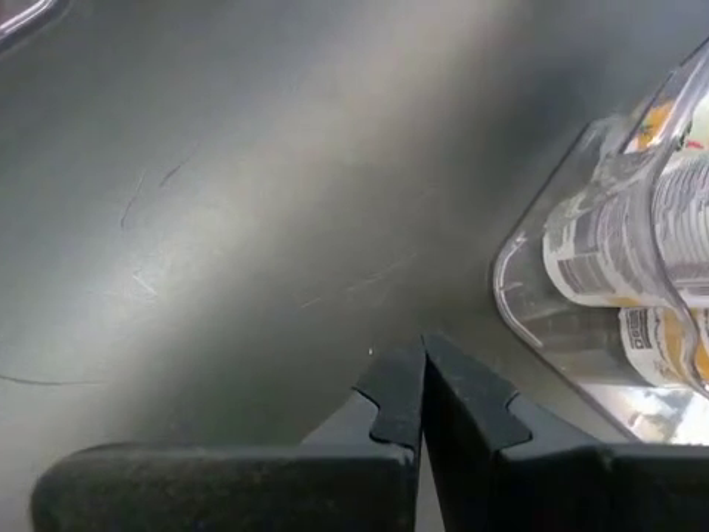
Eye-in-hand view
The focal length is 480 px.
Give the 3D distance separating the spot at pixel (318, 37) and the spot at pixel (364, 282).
roughly 12.3 centimeters

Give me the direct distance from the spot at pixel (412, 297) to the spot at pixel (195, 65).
roughly 14.5 centimeters

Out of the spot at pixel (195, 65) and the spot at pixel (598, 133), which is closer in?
the spot at pixel (195, 65)

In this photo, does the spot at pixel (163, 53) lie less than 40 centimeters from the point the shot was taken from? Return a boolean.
true

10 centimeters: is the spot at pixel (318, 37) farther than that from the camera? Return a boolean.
true

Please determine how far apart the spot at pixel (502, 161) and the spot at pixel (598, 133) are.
roughly 5.9 centimeters

